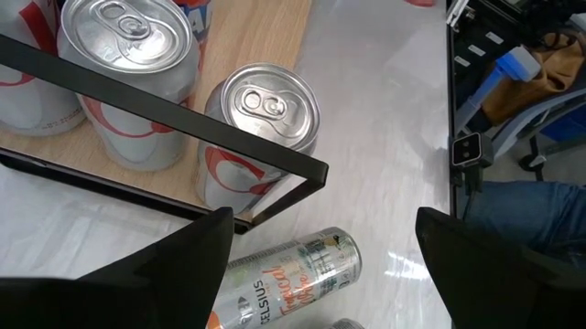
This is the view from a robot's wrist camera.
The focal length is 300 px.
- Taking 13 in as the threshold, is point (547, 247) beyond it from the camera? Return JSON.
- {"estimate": true}
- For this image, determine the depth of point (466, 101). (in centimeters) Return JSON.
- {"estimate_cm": 100.8}
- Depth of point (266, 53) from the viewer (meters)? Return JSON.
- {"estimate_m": 0.322}
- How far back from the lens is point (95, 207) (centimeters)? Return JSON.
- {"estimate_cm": 25.1}
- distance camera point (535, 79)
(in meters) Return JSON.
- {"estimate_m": 0.899}
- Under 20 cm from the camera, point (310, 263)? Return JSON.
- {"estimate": false}
